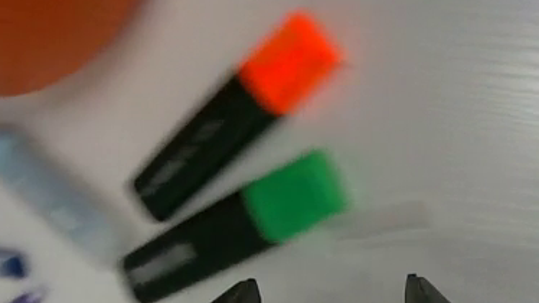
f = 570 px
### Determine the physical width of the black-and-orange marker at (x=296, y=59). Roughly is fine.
0.02 meters

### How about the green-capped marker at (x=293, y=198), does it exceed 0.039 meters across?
Nope

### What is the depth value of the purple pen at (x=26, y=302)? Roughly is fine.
0.27 meters

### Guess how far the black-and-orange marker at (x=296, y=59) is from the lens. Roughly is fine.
0.21 meters

